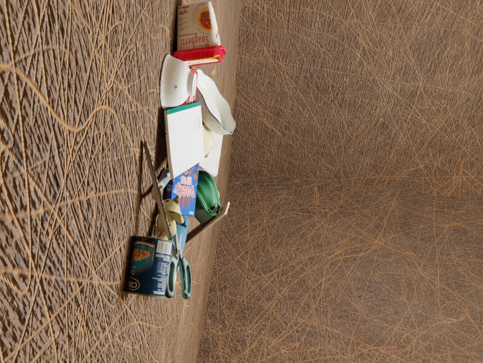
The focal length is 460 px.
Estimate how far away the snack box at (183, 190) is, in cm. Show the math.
Endpoints: (195, 164), (190, 216)
True size: about 13.2 cm
Apparent size = sqrt((195 - 190)^2 + (216 - 164)^2) = 52 px
Distance = focal length * true size / apparent size = 460 * 13.2 / 52 = 116.8 cm
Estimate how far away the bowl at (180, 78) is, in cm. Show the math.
Endpoints: (168, 54), (168, 108)
True size: about 11.7 cm
Apparent size = 108 - 54 = 54 px
Distance = focal length * true size / apparent size = 460 * 11.7 / 54 = 99.7 cm
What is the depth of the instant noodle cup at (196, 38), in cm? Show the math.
Endpoints: (199, 2), (199, 65)
True size: about 14.2 cm
Apparent size = 65 - 2 = 63 px
Distance = focal length * true size / apparent size = 460 * 14.2 / 63 = 103.7 cm
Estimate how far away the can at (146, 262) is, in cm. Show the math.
Endpoints: (153, 237), (144, 295)
True size: about 11.2 cm
Apparent size = sqrt((153 - 144)^2 + (295 - 237)^2) = 59 px
Distance = focal length * true size / apparent size = 460 * 11.2 / 59 = 87.3 cm
